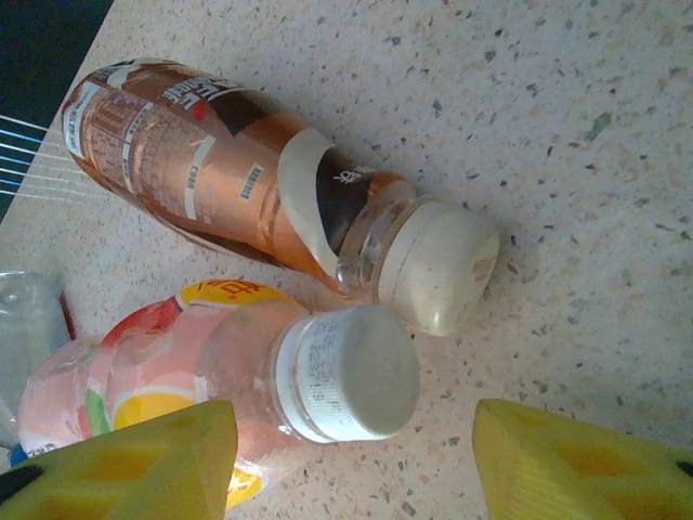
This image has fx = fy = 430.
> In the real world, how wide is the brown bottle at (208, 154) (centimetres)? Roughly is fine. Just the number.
4
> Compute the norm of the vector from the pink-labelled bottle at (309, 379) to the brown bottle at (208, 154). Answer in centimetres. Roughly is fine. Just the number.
7
